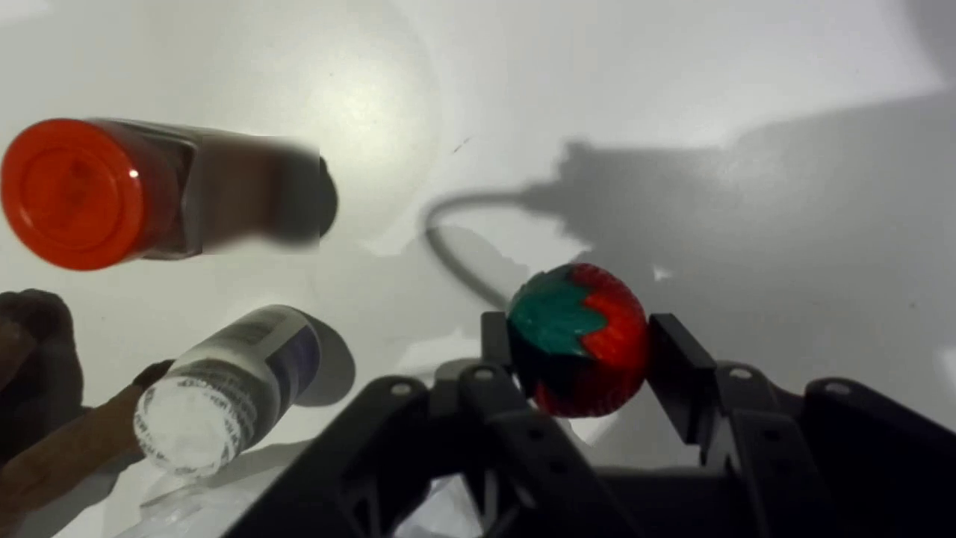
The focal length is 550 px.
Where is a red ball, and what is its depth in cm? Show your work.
Location: (616, 320)
Endpoints: (573, 264), (583, 417)
Span in the image = √((583 − 573)² + (417 − 264)²) = 153 px
True span ≈ 4.5 cm
Distance = focal length × true span ÷ span in the image = 550 × 4.5 ÷ 153 = 16.2 cm
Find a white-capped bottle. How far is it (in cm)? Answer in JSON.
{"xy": [231, 389], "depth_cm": 19.9}
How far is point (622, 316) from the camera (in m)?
0.153
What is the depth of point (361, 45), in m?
0.250
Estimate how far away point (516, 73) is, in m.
0.249
